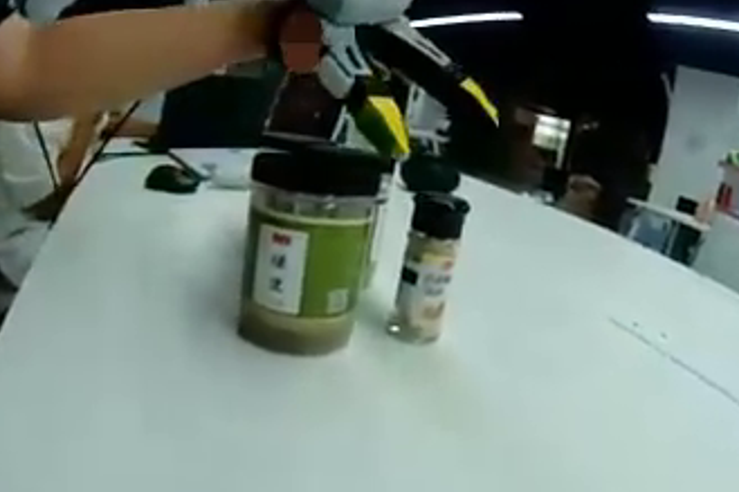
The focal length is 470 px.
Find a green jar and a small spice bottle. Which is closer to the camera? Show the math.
Green jar: at (317, 194), depth ≈ 27.0 cm
Small spice bottle: at (432, 250), depth ≈ 33.0 cm
Comparison: 27.0 < 33.0
Answer: green jar
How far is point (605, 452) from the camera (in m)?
0.258
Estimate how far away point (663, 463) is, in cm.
24.9
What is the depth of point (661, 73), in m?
4.245
